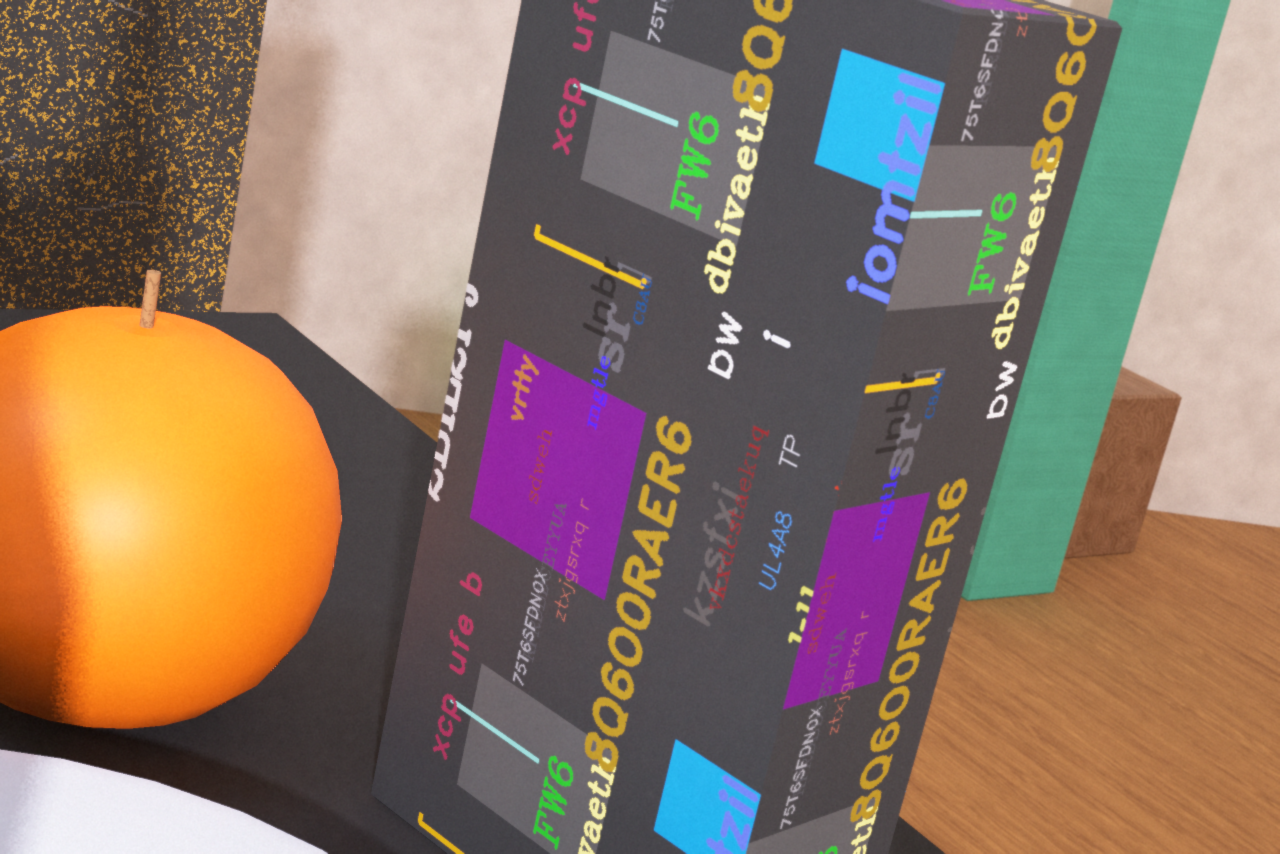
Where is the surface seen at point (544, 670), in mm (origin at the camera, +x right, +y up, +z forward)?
(-16, -40, 342)

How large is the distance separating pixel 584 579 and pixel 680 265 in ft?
0.182

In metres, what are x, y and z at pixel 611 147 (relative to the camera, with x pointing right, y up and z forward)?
(-0.004, 0.043, 0.320)

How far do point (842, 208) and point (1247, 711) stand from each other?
227.1cm

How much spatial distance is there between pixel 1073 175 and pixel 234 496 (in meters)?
0.149

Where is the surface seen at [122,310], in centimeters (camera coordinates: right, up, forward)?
(-9.5, 2.1, 37.8)

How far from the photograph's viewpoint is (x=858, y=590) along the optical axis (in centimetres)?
30.9

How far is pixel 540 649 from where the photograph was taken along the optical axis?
0.342 meters

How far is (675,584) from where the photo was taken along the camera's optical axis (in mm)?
319

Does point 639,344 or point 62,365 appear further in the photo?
point 62,365

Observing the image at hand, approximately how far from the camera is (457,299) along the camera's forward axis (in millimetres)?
2758

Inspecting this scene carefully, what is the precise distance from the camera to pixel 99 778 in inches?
12.85

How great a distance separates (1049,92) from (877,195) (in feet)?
0.104

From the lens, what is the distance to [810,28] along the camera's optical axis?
291 mm

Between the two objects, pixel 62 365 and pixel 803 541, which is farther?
pixel 62 365

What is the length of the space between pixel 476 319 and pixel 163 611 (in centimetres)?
7.2

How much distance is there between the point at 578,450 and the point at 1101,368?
227.7 centimetres

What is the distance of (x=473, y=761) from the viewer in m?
0.357

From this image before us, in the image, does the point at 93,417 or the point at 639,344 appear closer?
the point at 639,344

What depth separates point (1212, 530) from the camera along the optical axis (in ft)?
9.976

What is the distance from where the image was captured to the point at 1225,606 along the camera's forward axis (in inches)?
108.09
